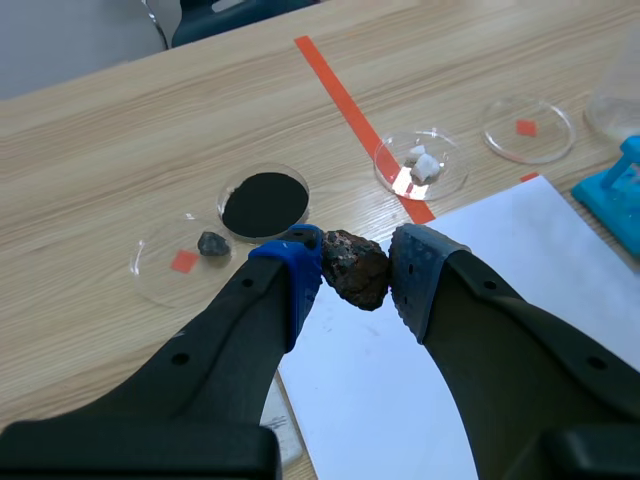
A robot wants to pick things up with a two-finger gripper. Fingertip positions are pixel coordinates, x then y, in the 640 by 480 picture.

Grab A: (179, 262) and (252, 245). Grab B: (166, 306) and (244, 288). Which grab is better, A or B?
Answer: A

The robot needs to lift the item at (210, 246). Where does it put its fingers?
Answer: [[211, 270], [219, 231]]

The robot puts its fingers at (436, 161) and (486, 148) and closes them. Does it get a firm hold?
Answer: No

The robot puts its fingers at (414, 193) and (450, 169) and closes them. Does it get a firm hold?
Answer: No

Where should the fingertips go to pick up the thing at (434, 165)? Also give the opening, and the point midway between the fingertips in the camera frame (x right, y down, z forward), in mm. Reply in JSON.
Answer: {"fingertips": [[402, 177], [438, 156]], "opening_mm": 47, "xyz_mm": [96, -79, 388]}

